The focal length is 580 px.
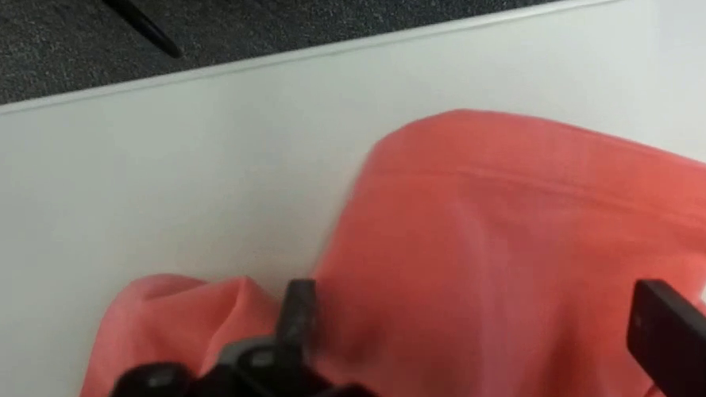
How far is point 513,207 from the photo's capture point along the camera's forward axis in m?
0.188

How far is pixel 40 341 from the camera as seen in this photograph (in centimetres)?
21.6

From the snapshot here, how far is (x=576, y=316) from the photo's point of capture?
185 millimetres

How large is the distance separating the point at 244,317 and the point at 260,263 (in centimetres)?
3.6

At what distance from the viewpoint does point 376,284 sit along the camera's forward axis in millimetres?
180

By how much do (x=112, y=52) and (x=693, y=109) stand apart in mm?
948

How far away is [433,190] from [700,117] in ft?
0.315

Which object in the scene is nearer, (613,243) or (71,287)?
(613,243)

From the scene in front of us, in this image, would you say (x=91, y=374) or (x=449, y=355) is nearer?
(x=449, y=355)

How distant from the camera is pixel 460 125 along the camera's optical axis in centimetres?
19.1

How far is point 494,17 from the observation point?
19.3cm

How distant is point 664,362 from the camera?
139 millimetres

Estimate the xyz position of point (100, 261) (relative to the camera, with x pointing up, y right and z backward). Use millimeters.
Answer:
(-23, -90, -209)

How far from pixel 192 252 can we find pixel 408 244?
7.9 cm

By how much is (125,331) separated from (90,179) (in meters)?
0.054

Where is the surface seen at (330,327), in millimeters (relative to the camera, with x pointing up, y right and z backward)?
(-40, -7, -179)

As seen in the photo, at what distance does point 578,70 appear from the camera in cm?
19.5

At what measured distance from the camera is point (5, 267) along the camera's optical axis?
8.23 inches

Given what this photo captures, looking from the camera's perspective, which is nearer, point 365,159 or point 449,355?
point 449,355

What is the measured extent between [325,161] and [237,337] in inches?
2.61

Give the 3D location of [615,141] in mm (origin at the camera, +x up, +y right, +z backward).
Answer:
(18, 86, -191)
